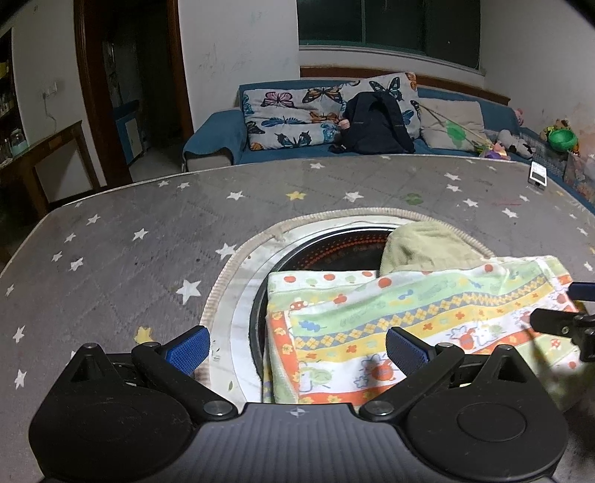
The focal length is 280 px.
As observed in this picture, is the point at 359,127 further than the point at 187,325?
Yes

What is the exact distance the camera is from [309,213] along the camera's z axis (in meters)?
0.321

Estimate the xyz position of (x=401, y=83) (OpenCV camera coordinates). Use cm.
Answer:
(66.7, -115.4, 143.7)

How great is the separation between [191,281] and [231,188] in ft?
0.610

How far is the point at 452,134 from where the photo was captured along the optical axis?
1.482m

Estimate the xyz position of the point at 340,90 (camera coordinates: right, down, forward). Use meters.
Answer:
(0.253, -1.039, 1.440)

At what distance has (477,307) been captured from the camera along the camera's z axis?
179mm

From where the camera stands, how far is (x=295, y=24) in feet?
4.350

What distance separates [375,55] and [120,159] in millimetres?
2326

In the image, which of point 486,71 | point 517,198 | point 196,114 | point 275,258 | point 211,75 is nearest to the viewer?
point 275,258

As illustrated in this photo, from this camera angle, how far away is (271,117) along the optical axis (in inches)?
57.25

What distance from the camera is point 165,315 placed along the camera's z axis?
212 millimetres

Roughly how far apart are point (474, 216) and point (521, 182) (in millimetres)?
268

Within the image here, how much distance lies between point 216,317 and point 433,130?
189.1 cm

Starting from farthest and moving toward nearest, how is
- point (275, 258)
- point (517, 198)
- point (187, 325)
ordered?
1. point (517, 198)
2. point (275, 258)
3. point (187, 325)

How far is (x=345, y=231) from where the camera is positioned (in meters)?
0.294

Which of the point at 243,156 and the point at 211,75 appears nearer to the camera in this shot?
the point at 243,156

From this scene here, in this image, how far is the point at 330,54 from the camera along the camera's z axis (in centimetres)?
172.3

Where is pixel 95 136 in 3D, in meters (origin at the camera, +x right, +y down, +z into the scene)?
(-1.584, -0.968, 1.553)

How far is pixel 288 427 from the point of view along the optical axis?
0.053 metres

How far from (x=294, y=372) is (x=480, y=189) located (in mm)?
416

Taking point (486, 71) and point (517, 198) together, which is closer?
point (517, 198)

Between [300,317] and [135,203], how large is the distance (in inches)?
13.64
